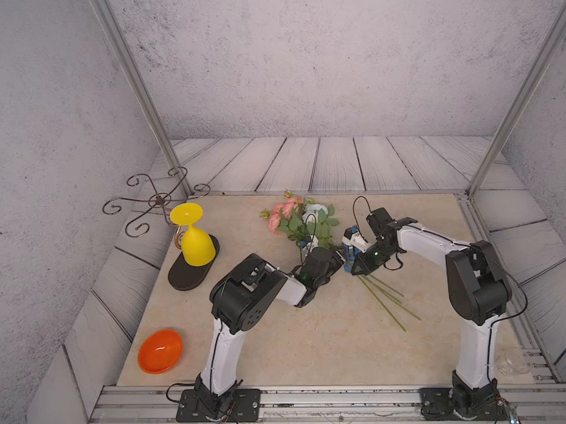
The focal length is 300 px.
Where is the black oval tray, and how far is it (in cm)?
(180, 275), 97.3 cm
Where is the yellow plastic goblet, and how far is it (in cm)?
(199, 251), 78.3 cm
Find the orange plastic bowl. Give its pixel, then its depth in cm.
(160, 351), 81.7 cm
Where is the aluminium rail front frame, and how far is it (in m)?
(542, 406), 0.755 m
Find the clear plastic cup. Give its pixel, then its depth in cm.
(515, 360), 81.2 cm
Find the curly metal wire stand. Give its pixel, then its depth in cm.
(177, 174), 117.6 cm
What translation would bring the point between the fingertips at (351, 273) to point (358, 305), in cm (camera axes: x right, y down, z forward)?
1.9, 9.9, -1.3
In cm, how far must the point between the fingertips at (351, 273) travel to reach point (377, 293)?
10.3
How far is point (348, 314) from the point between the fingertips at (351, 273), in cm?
12.4
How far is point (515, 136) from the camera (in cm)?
101.1
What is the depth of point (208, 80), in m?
0.924
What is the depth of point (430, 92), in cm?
95.7
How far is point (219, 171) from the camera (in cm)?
119.6
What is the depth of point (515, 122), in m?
0.995
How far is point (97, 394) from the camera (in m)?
0.754
